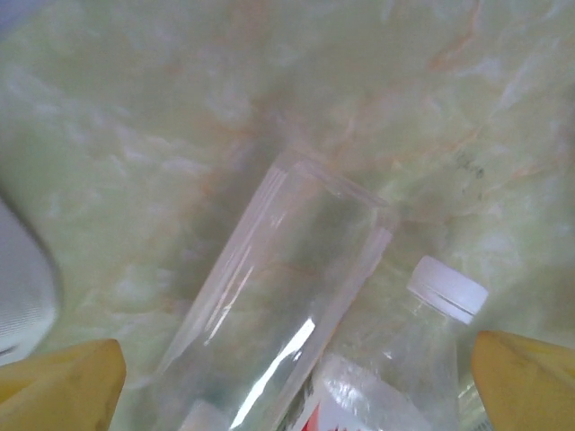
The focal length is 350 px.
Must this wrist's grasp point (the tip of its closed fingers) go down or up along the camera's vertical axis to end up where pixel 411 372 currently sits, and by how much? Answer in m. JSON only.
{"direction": "down", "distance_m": 0.051}

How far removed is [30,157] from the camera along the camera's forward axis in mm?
221

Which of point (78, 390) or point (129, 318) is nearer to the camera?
point (78, 390)

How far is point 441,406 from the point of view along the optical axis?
185mm

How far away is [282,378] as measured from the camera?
20.3 cm

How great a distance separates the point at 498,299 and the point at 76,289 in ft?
0.817

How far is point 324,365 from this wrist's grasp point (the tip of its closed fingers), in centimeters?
7.8

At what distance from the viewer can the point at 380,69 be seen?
0.196m

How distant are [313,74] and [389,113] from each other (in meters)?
0.049

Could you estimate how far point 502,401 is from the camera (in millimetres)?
81

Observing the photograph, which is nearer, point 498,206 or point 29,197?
point 498,206

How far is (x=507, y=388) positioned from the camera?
0.260 ft

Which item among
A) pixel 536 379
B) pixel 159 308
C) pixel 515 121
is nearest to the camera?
pixel 536 379

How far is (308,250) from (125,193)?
117 mm

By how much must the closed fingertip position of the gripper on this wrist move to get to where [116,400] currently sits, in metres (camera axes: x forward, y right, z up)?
(0.000, -0.048, -0.013)

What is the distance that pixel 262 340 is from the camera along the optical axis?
0.204 m

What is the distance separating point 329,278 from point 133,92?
0.163 metres

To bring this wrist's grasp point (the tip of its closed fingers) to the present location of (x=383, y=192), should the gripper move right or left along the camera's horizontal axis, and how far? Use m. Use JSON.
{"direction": "right", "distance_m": 0.050}

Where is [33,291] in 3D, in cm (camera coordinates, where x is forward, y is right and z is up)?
(20.0, -14.8, -4.3)

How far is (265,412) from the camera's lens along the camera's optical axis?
20.4 cm

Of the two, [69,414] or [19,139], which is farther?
[19,139]

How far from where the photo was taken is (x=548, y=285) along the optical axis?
0.186m

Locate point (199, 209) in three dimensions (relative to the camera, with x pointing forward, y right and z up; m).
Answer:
(0.208, -0.054, 0.004)

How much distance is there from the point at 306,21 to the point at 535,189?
0.519 feet

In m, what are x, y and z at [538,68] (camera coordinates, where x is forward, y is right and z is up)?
(0.186, 0.134, 0.079)

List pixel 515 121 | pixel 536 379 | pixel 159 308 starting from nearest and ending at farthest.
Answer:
pixel 536 379 < pixel 515 121 < pixel 159 308

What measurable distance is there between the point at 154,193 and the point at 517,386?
0.196 m
